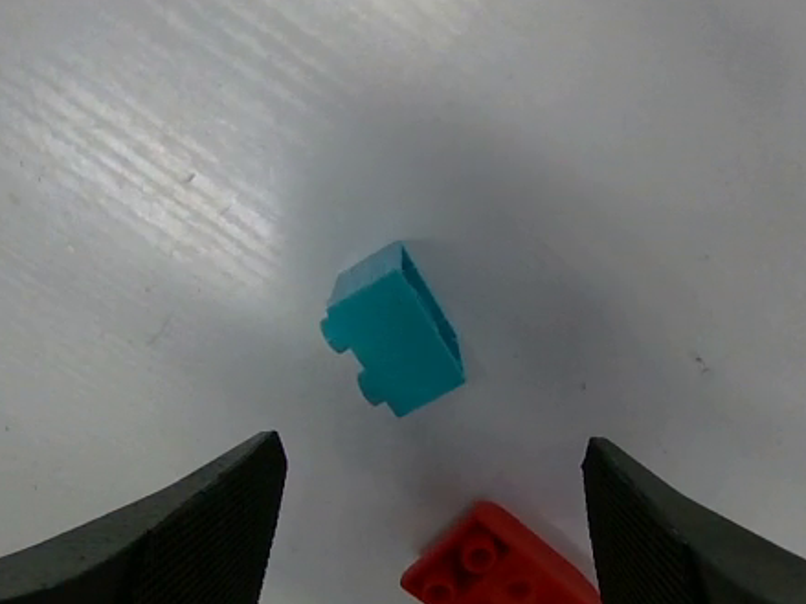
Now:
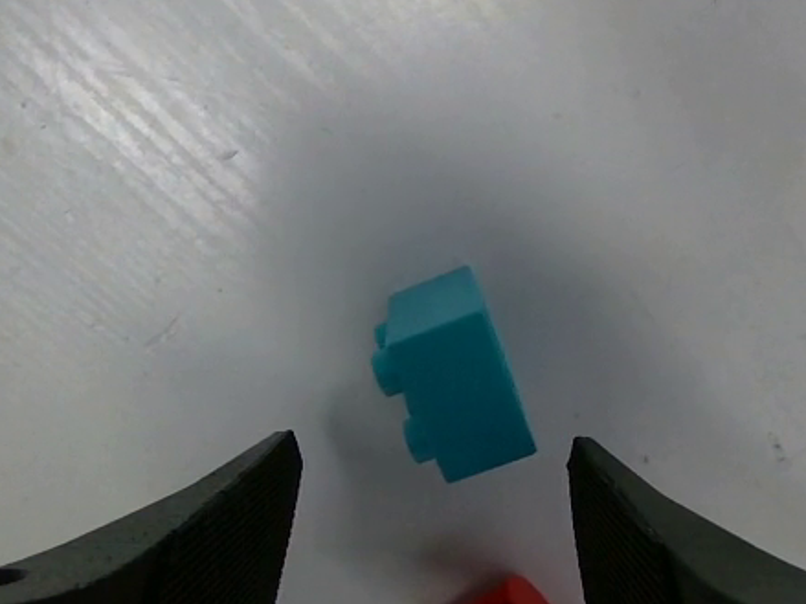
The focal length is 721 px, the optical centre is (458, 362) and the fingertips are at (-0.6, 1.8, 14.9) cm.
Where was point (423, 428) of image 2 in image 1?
[373, 376]
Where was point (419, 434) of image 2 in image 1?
[371, 382]
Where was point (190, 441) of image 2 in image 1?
[193, 419]
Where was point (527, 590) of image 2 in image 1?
[494, 508]
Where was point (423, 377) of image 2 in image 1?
[364, 334]
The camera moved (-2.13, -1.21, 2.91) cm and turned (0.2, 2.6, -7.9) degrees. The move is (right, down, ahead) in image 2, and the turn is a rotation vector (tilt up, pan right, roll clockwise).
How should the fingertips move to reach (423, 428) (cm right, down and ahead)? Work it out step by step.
In image 1: (373, 376)
Lens distortion: small
Corrected for the turn = (373, 376) rotated by (-0.2, -2.6, 7.9) degrees = (338, 364)
Shift in x = 338 - 423 = -85 px
Pixels from centre = 338 - 458 = -120 px
Depth = (focal length × move right - pixels from centre × move ahead) / shift = (721 × (-2.13) - (-120) × 2.91) / (-85) = (-1535.73 - (-349.2)) / (-85) = -1186.53 / (-85) = 14.0 cm
Right of the camera = (x - centre x) × depth / focal length = (423 - 458) × 14.0 / 721 = -0.7 cm
Down from the camera = (y - centre y) × depth / focal length = (428 - 362) × 14.0 / 721 = 1.3 cm
Offset = (right, down, depth) - fingertips = (-0.7, 1.3, 14.0) - (-0.6, 1.8, 14.9) = (-0.1, -0.5, -0.9) cm
Is that point where the fingertips would close? maybe
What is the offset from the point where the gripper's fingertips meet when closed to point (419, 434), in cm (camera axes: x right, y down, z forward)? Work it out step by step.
In image 1: (371, 382)
Lens distortion: small
Corrected for the turn = (371, 382) rotated by (-0.2, -2.6, 7.9) degrees = (336, 370)
Shift in x = 336 - 419 = -83 px
Pixels from centre = 336 - 458 = -122 px
Depth = (focal length × move right - pixels from centre × move ahead) / shift = (721 × (-2.13) - (-122) × 2.91) / (-83) = (-1535.73 - (-355.02)) / (-83) = -1180.71 / (-83) = 14.2 cm
Right of the camera = (x - centre x) × depth / focal length = (419 - 458) × 14.2 / 721 = -0.8 cm
Down from the camera = (y - centre y) × depth / focal length = (434 - 362) × 14.2 / 721 = 1.4 cm
Offset = (right, down, depth) - fingertips = (-0.8, 1.4, 14.2) - (-0.6, 1.8, 14.9) = (-0.2, -0.4, -0.7) cm
Is that point where the fingertips would close? yes
